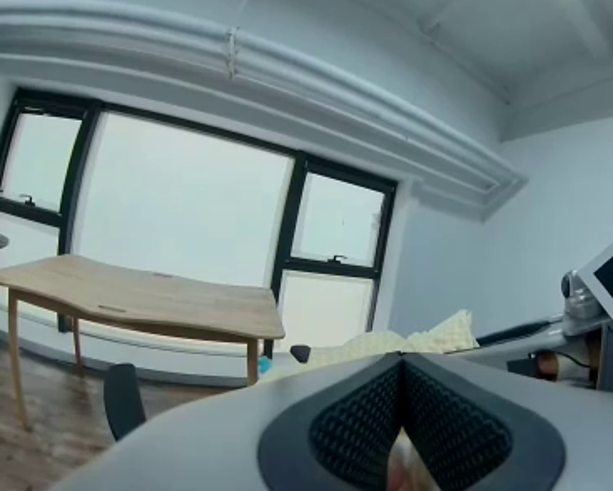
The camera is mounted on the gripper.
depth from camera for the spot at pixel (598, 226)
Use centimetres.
It's about 110.1 centimetres away.
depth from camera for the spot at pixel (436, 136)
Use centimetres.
It's about 159.0 centimetres away.
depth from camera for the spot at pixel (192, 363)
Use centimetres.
It's about 195.4 centimetres away.
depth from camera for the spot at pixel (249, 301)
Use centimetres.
It's about 150.7 centimetres away.
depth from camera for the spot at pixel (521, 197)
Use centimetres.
It's about 185.6 centimetres away.
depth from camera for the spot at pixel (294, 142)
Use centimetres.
It's about 194.8 centimetres away.
